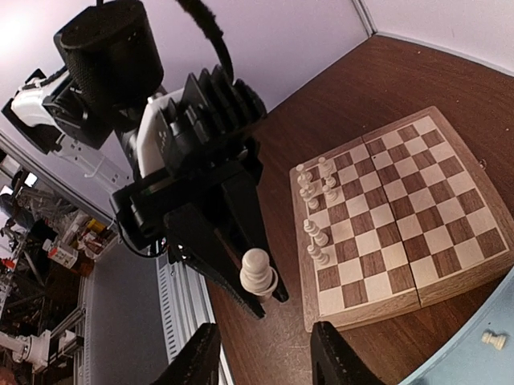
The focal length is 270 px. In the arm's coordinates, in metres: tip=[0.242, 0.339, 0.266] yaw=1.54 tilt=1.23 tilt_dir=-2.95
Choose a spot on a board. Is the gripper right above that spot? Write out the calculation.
Board: at (418, 224)
Going straight down, the gripper lands at: (380, 364)
Gap right in the picture ≈ 0.089 m
Gap up in the picture ≈ 0.149 m
Picture right, in the arm's axes = (cos(yaw), sin(yaw)) = (cos(1.54), sin(1.54)) = (0.031, 1.000)
Picture up, in the arm's axes = (-sin(yaw), cos(yaw)) = (-1.000, 0.031)
Move = gap right × picture right + gap up × picture up = 0.089 × (0.031, 1.000) + 0.149 × (-1.000, 0.031) = (-0.146, 0.094) m
Target = tip + move = (0.242, 0.339) + (-0.146, 0.094) = (0.096, 0.433) m
Length of the move = √((-0.146)² + 0.094²) = 0.174 m
Lined up (within 0.02 m)? 0.174 ≥ 0.02, so no
